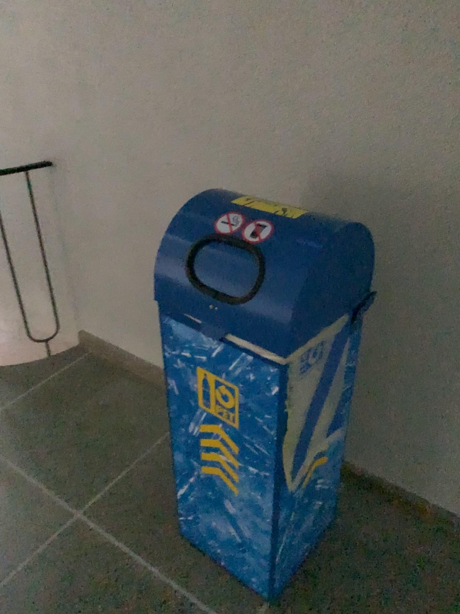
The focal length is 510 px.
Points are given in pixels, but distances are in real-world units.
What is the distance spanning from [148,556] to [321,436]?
70cm

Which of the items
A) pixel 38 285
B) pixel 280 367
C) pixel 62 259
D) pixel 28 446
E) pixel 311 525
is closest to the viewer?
pixel 280 367

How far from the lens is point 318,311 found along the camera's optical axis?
1.08m

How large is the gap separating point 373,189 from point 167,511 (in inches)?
48.6

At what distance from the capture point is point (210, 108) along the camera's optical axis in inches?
60.8

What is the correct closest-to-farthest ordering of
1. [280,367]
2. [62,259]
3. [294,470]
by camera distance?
[280,367] → [294,470] → [62,259]

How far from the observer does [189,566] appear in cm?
156

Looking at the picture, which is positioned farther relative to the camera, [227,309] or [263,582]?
[263,582]

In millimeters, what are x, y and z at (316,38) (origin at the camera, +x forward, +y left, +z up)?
(1271, -218, 654)

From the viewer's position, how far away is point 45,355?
9.08 ft

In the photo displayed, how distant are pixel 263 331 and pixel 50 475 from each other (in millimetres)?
1248

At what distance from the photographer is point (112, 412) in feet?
7.05

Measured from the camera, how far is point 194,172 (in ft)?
5.56

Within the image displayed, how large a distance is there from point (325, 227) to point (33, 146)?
162 centimetres

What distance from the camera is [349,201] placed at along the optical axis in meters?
1.41

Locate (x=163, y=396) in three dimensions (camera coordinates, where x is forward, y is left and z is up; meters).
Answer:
(2.23, 0.29, -0.42)

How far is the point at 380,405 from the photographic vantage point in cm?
164

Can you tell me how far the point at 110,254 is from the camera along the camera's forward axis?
7.11 feet

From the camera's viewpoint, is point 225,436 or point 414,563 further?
point 414,563

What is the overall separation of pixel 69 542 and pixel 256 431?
0.87 m

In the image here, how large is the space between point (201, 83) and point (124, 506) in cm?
140

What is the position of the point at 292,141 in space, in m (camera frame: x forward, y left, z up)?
(1.43, -0.18, 0.45)

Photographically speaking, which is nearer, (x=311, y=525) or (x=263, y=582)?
(x=263, y=582)
